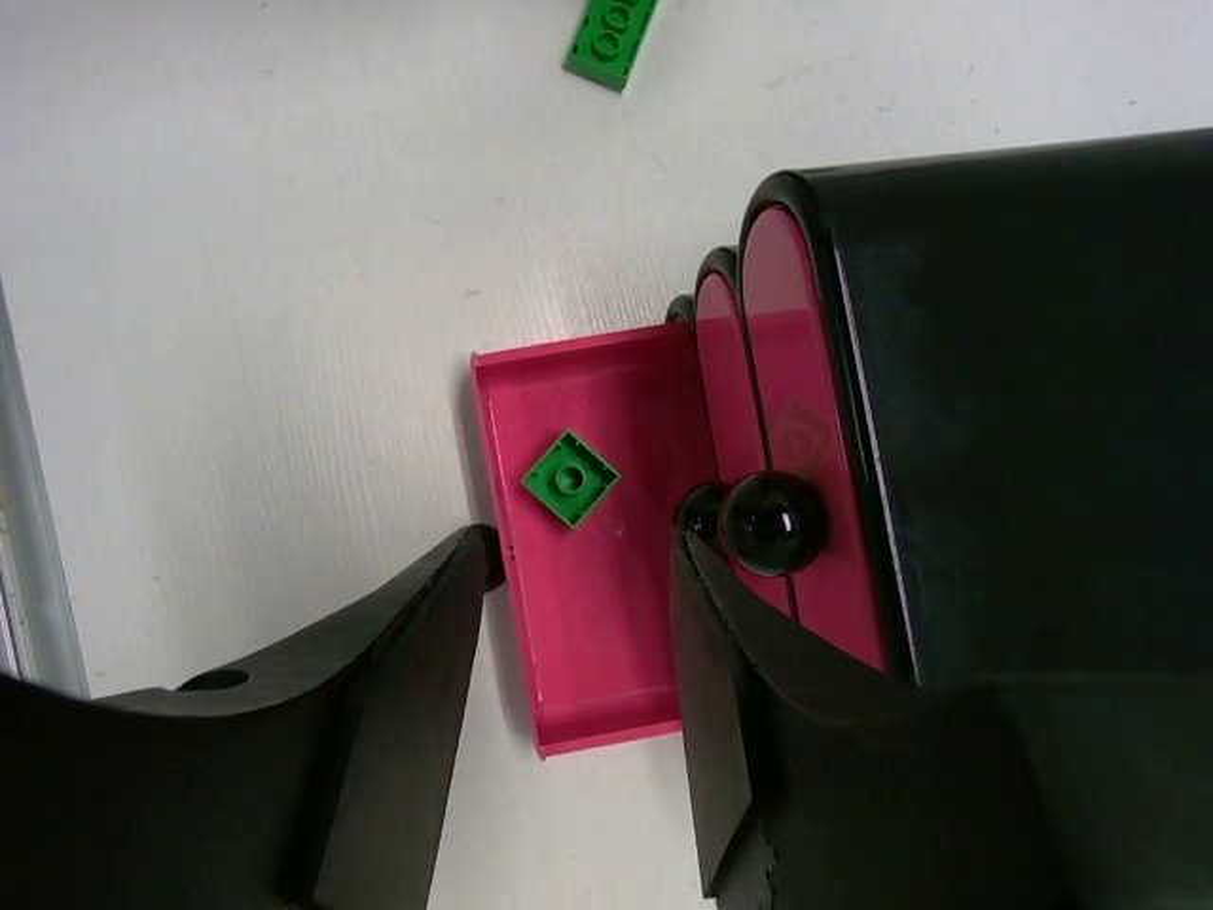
[request] Which direction on screen, down or up, brings the round black knob to the black casing?
[reply] Up
[request] Does the round black knob have a width below 6 centimeters?
[reply] Yep
[request] In relation to the black casing, is the round black knob right or left in the image?
[reply] Left
